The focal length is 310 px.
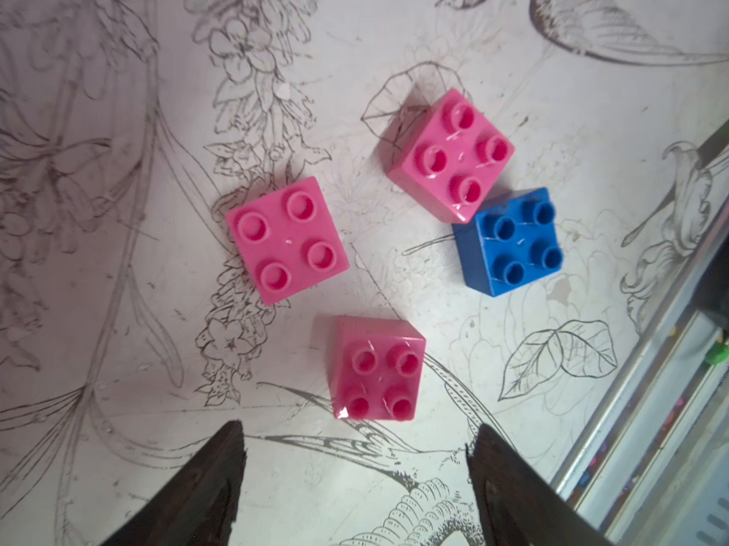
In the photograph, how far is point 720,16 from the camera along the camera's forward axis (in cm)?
14.2

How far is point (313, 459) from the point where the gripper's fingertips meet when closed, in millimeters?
54

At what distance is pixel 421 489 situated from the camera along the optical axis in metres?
0.150

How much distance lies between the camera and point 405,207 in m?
0.127

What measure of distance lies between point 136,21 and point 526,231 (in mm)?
153

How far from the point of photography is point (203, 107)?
0.354 feet

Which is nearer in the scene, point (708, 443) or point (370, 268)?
point (370, 268)

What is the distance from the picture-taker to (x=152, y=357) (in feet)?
0.385

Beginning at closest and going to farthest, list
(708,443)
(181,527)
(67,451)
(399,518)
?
1. (181,527)
2. (67,451)
3. (399,518)
4. (708,443)

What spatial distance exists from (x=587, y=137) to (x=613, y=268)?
61 mm

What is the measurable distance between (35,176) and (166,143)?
4.3 cm

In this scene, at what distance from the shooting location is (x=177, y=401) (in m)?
0.122

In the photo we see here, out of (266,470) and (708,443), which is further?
(708,443)

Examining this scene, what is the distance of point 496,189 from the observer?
0.439 feet

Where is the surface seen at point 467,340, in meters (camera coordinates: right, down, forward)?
(0.047, 0.029, 0.142)

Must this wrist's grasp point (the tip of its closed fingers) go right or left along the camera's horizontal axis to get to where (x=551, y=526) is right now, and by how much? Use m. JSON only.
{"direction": "right", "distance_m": 0.037}

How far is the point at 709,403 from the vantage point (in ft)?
0.568

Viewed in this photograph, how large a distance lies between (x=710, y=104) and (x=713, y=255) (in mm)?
69

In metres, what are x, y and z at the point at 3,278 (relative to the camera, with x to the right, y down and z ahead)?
(-0.125, 0.002, 0.104)

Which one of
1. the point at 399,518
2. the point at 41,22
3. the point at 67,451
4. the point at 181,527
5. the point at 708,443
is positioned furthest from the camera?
the point at 708,443

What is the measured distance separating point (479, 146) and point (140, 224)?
4.89 inches

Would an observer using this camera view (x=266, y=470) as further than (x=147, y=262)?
Yes

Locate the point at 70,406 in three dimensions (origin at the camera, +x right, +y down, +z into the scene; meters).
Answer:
(-0.110, 0.047, 0.114)

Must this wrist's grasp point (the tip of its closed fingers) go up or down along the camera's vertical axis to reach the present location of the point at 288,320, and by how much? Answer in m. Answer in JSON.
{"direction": "up", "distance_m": 0.031}

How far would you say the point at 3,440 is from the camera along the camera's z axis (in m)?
0.112

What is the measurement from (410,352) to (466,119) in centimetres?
7.9

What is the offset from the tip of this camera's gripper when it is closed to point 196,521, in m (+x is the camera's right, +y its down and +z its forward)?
(-0.037, 0.004, -0.027)
